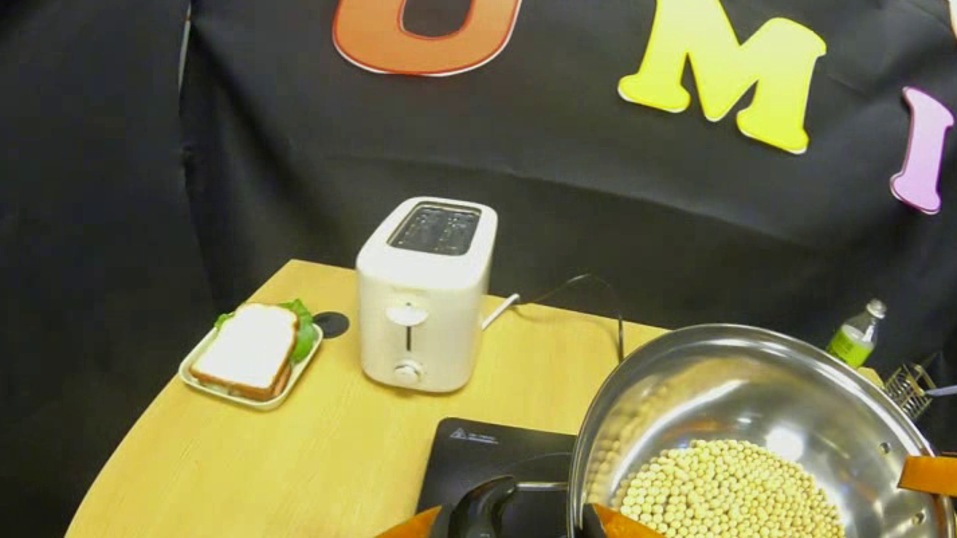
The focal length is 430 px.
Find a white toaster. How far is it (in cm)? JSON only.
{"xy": [426, 295], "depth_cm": 35.1}
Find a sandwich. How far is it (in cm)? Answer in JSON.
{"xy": [253, 353], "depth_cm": 35.8}
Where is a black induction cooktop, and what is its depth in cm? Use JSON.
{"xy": [487, 456], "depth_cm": 33.0}
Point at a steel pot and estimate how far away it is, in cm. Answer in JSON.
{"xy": [816, 416], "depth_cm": 23.1}
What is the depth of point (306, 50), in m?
0.44
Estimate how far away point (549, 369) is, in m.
0.51
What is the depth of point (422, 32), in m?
0.45
